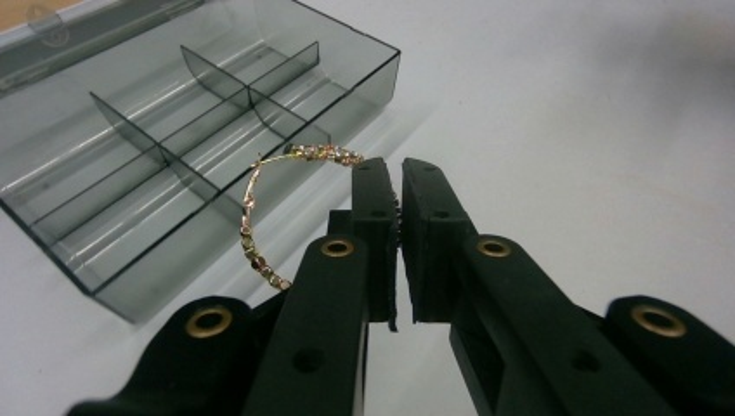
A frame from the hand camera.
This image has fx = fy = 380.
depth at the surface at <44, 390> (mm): 146
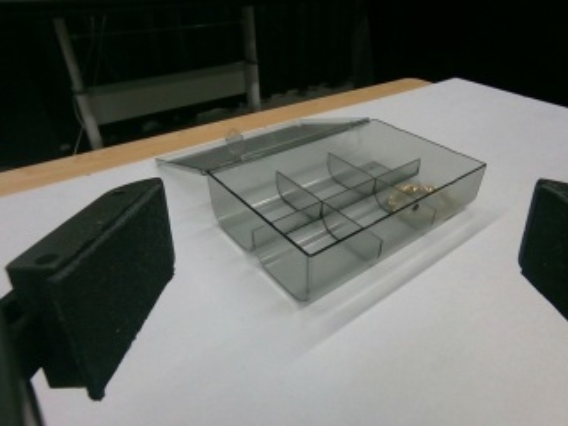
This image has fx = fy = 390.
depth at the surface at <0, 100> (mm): 1480
